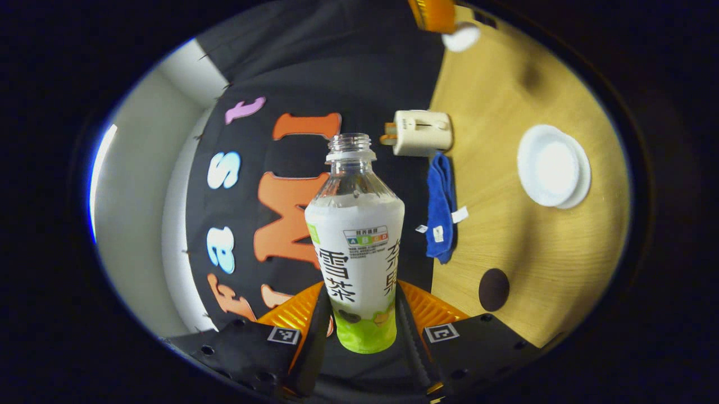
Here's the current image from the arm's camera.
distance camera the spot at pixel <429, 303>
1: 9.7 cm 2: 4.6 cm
1
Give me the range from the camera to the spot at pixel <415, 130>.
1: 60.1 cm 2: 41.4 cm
2
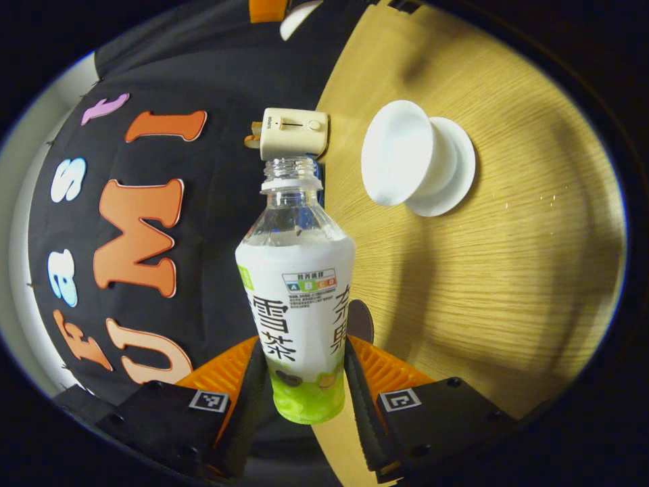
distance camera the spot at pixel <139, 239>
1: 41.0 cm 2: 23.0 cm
1
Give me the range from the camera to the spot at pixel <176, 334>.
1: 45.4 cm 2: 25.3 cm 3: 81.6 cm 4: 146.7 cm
1
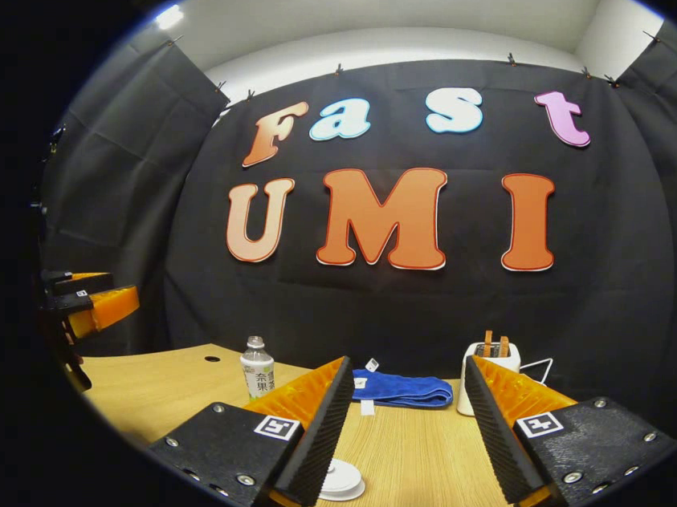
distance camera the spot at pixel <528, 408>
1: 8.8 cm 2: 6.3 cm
2
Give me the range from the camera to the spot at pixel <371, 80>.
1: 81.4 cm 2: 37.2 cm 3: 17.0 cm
1
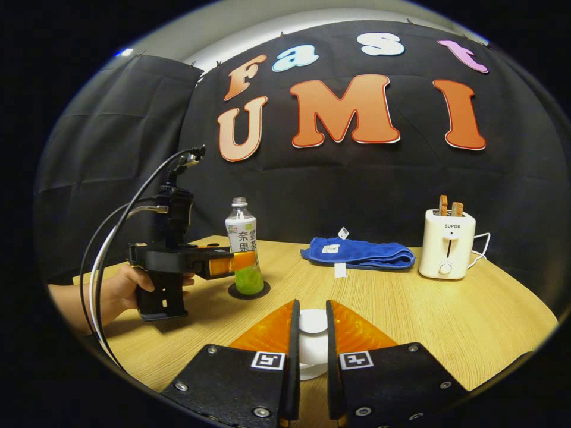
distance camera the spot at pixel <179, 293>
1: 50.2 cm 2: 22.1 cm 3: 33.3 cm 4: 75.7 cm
2
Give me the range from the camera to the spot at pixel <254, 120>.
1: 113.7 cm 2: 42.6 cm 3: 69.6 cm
3
